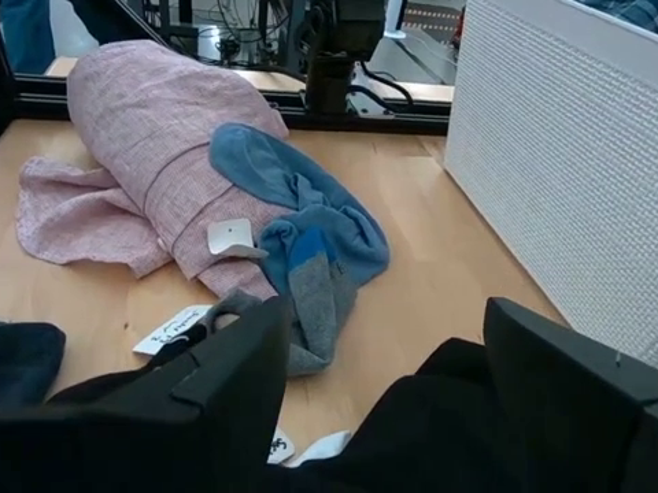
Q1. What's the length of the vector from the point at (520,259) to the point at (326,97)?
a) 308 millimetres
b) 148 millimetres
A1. a

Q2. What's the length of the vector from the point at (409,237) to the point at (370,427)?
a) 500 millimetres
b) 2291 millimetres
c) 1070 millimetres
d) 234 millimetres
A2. d

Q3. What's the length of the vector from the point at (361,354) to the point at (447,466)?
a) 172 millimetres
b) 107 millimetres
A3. b

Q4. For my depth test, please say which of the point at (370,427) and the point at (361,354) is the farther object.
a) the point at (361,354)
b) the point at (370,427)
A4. a

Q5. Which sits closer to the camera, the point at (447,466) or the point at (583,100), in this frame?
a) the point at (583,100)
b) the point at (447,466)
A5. b

